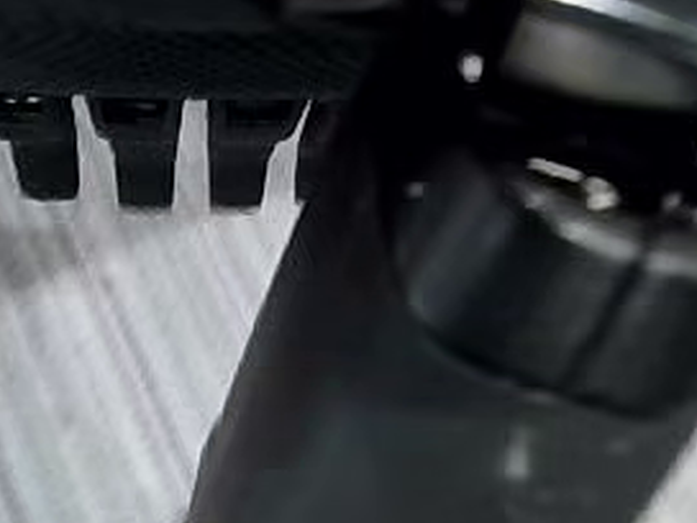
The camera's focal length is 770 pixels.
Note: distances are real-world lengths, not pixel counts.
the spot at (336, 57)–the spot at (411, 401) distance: 1.2 inches
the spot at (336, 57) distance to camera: 2.7 inches
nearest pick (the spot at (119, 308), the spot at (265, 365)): the spot at (265, 365)
